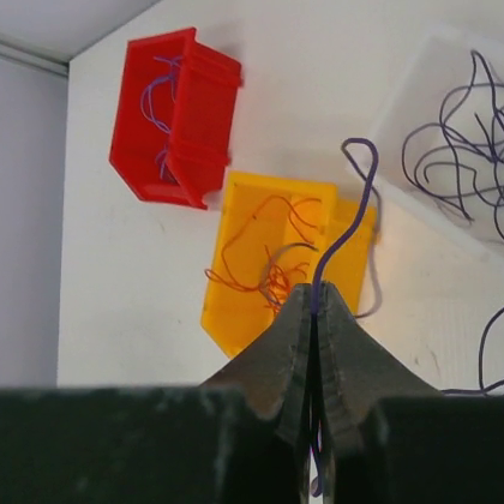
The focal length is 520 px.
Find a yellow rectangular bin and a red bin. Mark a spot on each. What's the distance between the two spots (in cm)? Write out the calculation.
Yellow rectangular bin: at (286, 216), depth ≈ 49.8 cm
Red bin: at (151, 118), depth ≈ 60.1 cm
Difference across the image ≈ 19.9 cm
Depth difference = 60.1 - 49.8 = 10.3 cm
Total distance = √(difference across the image² + depth difference²) = √(19.9² + 10.3²) = 22.4 cm
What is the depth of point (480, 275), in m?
0.388
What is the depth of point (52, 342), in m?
0.829
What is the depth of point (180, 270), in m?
0.609
